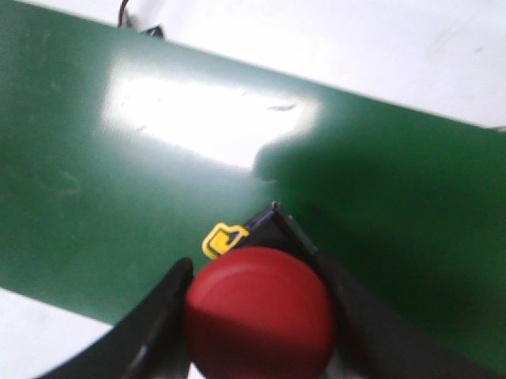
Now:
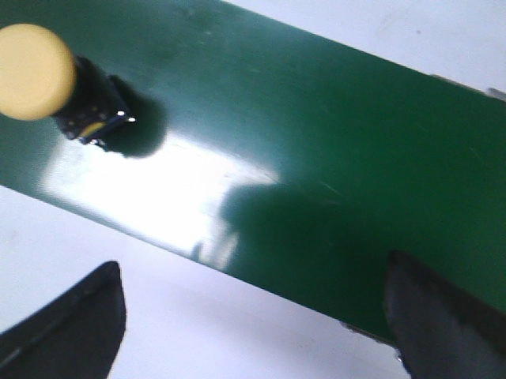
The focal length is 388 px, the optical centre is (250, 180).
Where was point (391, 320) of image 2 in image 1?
on the gripper
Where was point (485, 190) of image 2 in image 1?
out of view
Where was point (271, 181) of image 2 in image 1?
hidden
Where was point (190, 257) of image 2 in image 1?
hidden
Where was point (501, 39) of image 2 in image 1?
out of view
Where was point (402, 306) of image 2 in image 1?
on the gripper
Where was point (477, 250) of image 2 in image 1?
out of view
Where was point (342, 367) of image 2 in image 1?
out of view
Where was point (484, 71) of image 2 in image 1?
out of view
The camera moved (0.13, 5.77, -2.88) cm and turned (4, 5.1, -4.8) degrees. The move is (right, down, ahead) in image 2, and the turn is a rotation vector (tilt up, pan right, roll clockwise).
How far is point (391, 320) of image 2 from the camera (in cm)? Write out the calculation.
In image 1: it moves with the camera, so can't triangulate
Depth: about 11.1 cm
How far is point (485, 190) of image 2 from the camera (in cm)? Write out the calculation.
In image 1: out of view, so can't triangulate
Depth: about 22.0 cm
